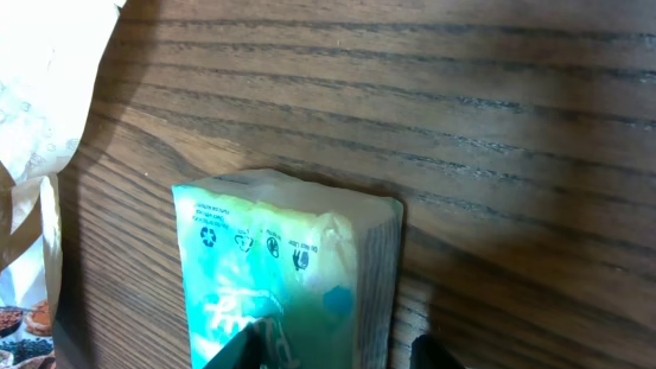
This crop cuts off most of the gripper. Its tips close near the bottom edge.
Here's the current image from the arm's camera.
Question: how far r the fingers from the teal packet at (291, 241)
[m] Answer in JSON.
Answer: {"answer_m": 0.035}

